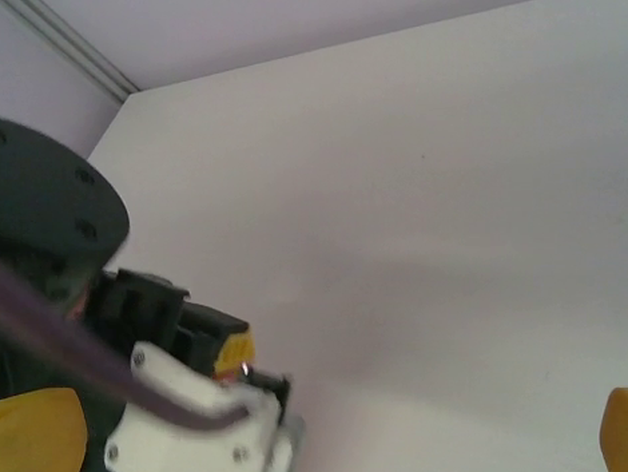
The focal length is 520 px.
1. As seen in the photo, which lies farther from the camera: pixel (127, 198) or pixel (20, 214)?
pixel (127, 198)
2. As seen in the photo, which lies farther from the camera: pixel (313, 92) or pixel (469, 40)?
pixel (313, 92)
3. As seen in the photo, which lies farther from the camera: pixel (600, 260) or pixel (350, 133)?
pixel (350, 133)
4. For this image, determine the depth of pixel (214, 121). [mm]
660 millimeters
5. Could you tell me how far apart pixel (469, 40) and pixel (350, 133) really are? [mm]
139 millimeters
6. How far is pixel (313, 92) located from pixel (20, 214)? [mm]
452 millimeters
